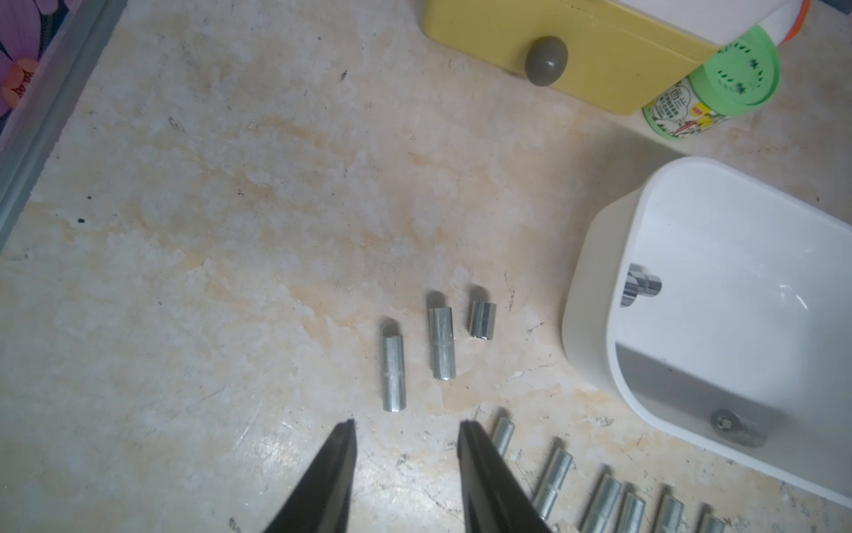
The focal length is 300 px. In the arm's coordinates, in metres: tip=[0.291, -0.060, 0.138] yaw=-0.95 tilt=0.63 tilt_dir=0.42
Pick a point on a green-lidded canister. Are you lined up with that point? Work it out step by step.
Green-lidded canister: at (732, 84)
Where the gripper would land if it went straight down: (392, 370)
Offset right in the image: about 0.244 m
Offset up in the image: about 0.193 m
Image right, in the arm's axes = (cos(yaw), sin(yaw)) = (cos(-0.95), sin(-0.95)) = (0.582, -0.813)
Image up, in the arm's axes = (-sin(yaw), cos(yaw)) = (0.813, 0.582)
Move = offset right * image right + offset up * image up = 0.244 * (0.582, -0.813) + 0.193 * (0.813, 0.582) = (0.299, -0.086) m
Goal = tip + move = (0.291, -0.060) + (0.299, -0.086) = (0.590, -0.146) m
Distance to move = sqrt(0.299^2 + (-0.086)^2) = 0.311 m
Lined up (within 0.02 m)? 0.311 >= 0.02, so no
